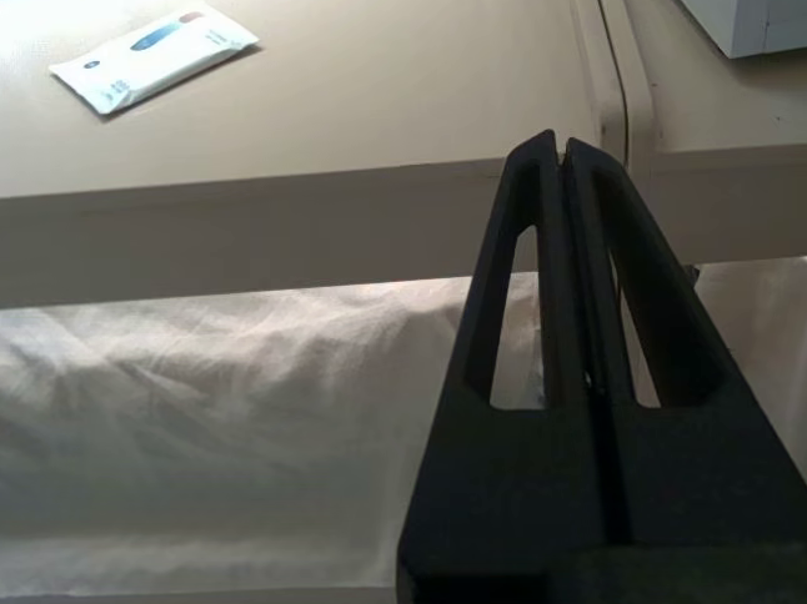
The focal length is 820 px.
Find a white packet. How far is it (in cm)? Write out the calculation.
Location: (193, 40)
Opposite edges: (76, 92), (235, 22)
Span in pixels = √((235 − 76)² + (92 − 22)²) = 174 px
Physical span ≈ 12.0 cm
Depth = focal length × physical span ÷ span in pixels = 820 × 12.0 ÷ 174 = 56.6 cm
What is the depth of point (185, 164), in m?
0.49
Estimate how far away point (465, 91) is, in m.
0.52
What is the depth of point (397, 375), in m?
0.76
